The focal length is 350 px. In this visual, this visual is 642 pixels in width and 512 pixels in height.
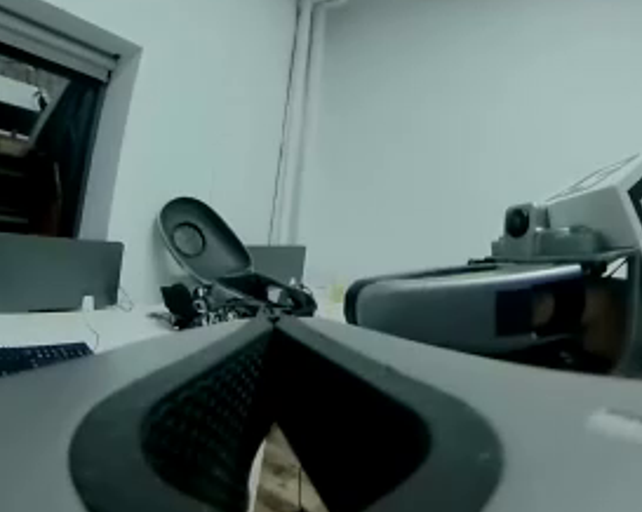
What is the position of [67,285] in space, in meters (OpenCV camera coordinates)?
(-0.822, 0.143, 1.031)

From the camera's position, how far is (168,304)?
3.986 feet

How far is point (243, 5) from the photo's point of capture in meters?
1.608

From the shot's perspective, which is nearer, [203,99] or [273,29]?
[203,99]

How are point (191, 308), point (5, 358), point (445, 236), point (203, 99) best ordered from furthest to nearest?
point (445, 236)
point (203, 99)
point (191, 308)
point (5, 358)

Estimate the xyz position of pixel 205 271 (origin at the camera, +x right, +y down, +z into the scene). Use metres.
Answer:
(-0.484, 0.079, 1.490)

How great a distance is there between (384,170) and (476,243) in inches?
27.89

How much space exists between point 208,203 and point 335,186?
3.164 ft

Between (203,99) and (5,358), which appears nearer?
(5,358)

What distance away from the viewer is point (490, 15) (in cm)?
185.1

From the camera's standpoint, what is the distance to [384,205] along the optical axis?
7.295 ft

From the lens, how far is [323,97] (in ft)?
7.696

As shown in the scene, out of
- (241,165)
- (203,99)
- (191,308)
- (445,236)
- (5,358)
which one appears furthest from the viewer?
(445,236)

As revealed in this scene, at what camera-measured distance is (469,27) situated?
1.916 m

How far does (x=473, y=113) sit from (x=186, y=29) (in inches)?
67.31

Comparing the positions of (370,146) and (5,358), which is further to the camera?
(370,146)

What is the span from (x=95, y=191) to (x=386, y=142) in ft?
5.626

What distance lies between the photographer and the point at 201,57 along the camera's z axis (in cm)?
142.5

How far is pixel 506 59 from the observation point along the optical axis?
1852 mm

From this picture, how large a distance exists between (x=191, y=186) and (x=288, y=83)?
107.1 centimetres

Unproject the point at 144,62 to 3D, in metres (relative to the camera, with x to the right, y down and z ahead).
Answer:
(-0.716, -0.755, 1.166)

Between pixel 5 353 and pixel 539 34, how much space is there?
9.274 feet

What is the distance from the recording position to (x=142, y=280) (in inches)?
54.97
